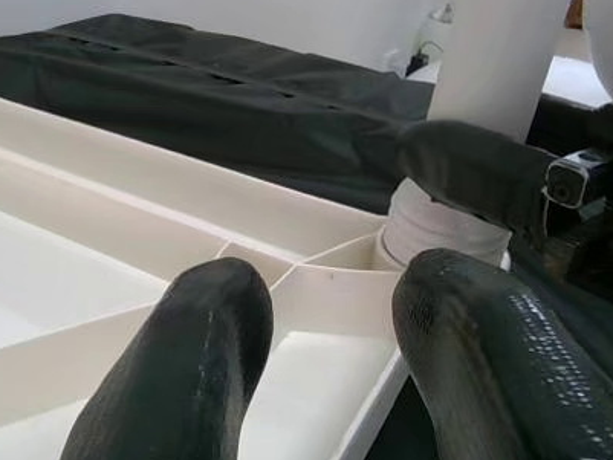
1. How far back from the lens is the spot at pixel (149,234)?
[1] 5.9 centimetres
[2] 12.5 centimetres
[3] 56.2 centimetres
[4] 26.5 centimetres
[4]
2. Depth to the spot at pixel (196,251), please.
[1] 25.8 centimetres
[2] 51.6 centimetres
[1]
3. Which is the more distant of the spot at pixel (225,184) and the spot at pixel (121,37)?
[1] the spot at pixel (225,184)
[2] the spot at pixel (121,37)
[2]
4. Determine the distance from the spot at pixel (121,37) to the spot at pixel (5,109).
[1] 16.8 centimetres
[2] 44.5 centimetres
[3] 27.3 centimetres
[3]
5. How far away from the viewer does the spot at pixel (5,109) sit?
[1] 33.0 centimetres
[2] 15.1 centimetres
[1]
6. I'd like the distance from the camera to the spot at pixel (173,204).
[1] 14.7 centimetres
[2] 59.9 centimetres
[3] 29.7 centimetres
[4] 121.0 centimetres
[3]
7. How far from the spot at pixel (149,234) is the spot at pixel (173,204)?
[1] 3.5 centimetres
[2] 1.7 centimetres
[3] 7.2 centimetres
[1]
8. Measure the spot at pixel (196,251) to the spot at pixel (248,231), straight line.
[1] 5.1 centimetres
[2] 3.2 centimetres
[2]
